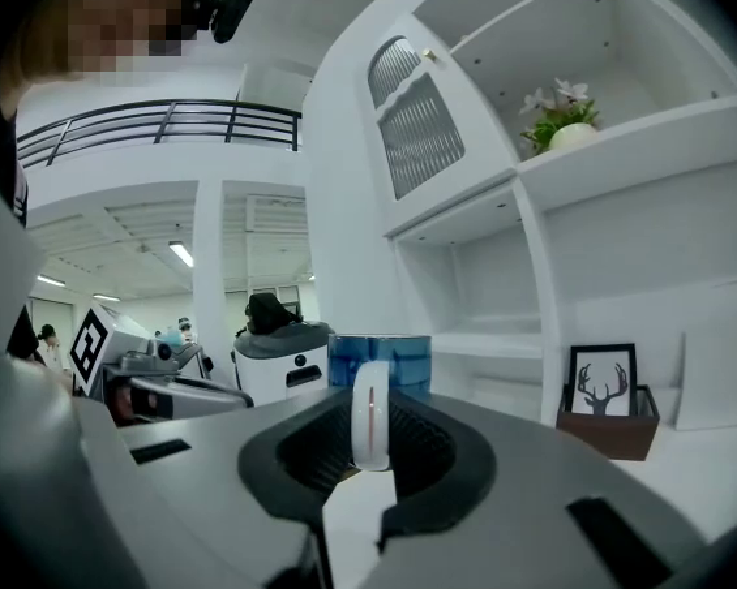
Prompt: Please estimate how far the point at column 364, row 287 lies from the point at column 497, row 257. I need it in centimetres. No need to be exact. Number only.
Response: 70

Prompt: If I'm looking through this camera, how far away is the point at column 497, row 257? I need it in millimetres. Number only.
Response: 455

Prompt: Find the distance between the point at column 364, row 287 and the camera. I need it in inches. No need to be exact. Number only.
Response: 41

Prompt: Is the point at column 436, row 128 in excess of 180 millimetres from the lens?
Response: Yes.

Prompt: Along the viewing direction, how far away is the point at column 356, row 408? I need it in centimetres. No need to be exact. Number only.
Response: 9

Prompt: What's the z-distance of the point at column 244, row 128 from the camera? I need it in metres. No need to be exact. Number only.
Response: 1.77

